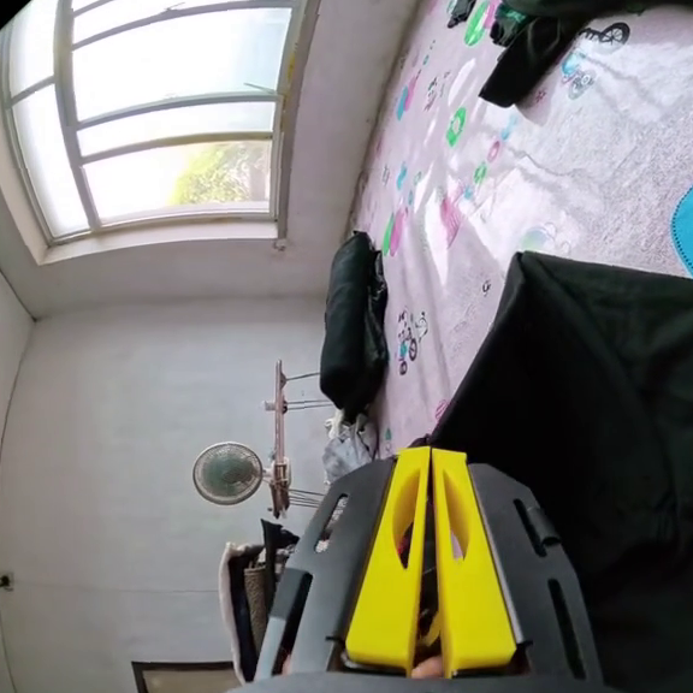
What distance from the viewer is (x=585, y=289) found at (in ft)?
0.820

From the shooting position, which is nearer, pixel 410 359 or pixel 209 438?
pixel 410 359

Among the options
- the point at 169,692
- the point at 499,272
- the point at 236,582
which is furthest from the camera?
the point at 169,692

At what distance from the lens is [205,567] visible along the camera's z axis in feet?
5.180

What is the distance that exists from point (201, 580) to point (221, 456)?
1.065 m

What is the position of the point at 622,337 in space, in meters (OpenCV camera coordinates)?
(0.210, -0.022, 0.209)

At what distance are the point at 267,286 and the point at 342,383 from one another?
5.742 feet

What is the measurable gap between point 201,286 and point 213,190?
2.320 feet

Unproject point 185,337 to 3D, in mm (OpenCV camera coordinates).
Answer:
(-1164, -117, 2400)

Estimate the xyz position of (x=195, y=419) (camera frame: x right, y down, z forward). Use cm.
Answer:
(-98.3, 40.8, 207.4)

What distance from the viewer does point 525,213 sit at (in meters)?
0.396

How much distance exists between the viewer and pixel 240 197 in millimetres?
2265

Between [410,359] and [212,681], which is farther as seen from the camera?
[212,681]

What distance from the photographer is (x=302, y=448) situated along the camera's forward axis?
1.904 meters

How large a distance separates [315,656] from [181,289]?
2.832 metres

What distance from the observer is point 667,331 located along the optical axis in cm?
16.4

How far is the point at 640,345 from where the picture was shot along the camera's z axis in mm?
189

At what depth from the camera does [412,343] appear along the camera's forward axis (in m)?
0.797

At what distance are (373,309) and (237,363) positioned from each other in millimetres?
1496

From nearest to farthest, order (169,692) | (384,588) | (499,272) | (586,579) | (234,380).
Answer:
(384,588) → (586,579) → (499,272) → (169,692) → (234,380)

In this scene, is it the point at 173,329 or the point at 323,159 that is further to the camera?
the point at 173,329

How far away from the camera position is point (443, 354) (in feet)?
1.990

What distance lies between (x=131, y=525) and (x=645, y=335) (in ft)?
7.722
